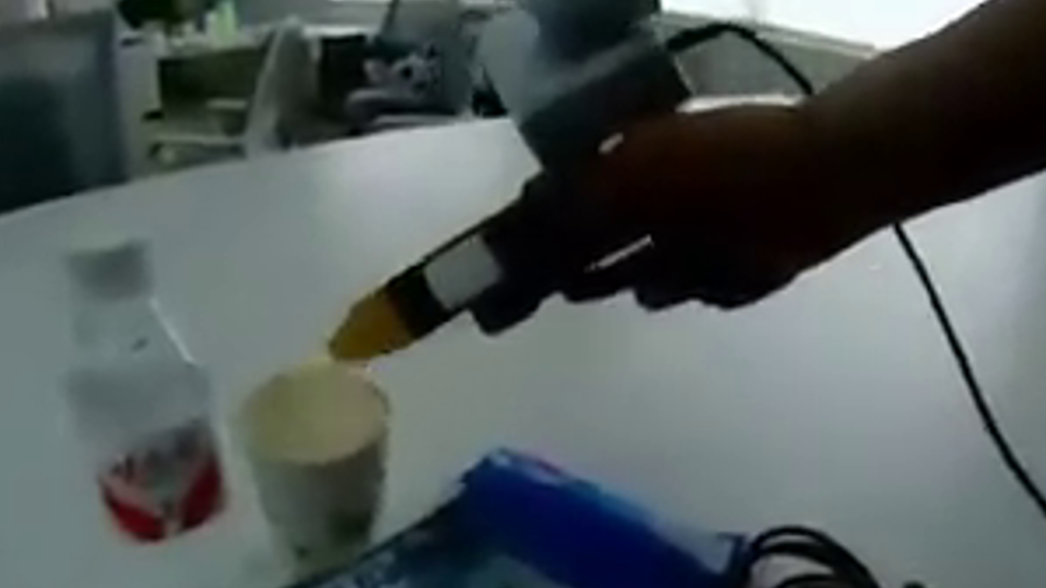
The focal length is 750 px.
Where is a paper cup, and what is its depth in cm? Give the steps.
Position in the image: (316, 418)
Opposite edges: (253, 467), (383, 467)
Apparent size = 383 - 253 = 130 px
Real size ≈ 5.5 cm
Depth = focal length * real size / apparent size = 750 * 5.5 / 130 = 31.7 cm
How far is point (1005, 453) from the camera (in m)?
0.374
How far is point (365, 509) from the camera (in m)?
0.316
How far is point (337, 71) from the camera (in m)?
2.513
